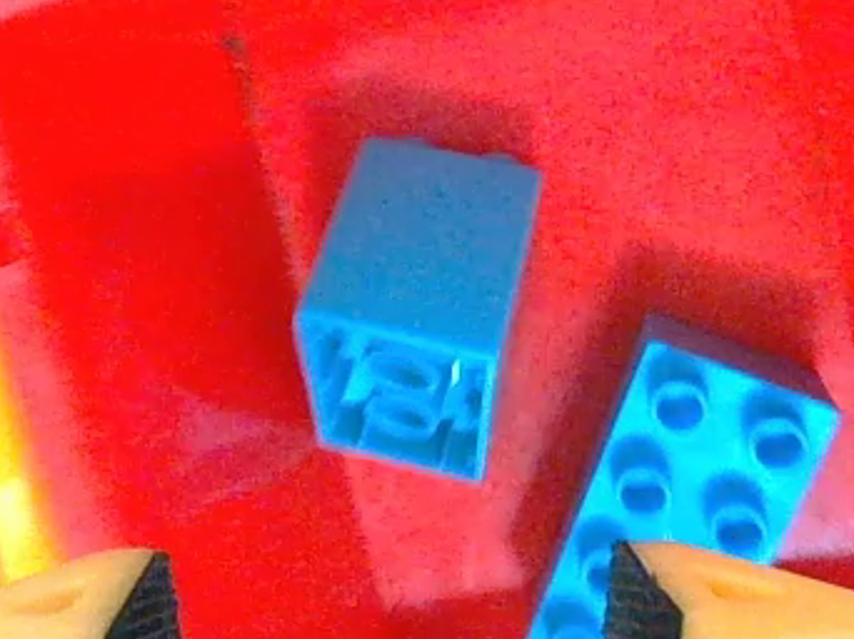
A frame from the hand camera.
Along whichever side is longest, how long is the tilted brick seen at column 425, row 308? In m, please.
0.055
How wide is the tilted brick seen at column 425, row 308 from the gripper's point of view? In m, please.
0.032
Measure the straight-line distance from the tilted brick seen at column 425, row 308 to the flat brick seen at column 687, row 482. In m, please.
0.054
